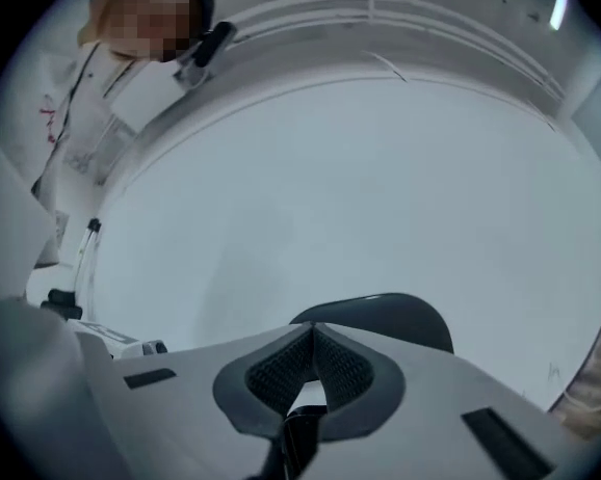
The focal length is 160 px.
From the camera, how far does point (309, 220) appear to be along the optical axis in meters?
0.456

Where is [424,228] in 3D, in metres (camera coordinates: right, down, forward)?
(0.345, -0.035, 0.363)

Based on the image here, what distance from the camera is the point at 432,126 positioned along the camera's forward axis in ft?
1.472

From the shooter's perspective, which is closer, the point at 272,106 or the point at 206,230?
the point at 206,230

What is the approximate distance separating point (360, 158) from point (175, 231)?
0.800m

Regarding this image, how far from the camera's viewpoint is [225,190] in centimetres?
57.9

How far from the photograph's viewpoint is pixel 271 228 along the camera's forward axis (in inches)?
18.88

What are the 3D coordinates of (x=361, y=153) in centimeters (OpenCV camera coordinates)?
(20.8, -30.5, 48.4)

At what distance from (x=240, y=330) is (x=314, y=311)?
23.6 centimetres

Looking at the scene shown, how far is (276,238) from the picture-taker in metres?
0.466

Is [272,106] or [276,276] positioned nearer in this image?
[276,276]

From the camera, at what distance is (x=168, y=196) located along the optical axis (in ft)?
2.262

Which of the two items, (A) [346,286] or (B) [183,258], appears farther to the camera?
(B) [183,258]

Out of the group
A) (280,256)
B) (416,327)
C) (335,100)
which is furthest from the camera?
(335,100)

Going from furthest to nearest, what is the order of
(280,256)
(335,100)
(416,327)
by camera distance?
(335,100) → (280,256) → (416,327)

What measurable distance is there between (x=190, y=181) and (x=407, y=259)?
36.81 inches

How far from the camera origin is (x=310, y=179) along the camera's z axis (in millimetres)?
499

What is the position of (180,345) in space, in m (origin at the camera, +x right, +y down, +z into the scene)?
(-0.462, 0.394, 0.450)

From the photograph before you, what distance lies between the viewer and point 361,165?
469mm

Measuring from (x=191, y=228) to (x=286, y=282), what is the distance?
45.8 centimetres

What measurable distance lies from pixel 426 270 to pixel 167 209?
1.073 m

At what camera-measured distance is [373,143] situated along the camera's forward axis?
0.485 meters

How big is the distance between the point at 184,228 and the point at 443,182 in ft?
3.221
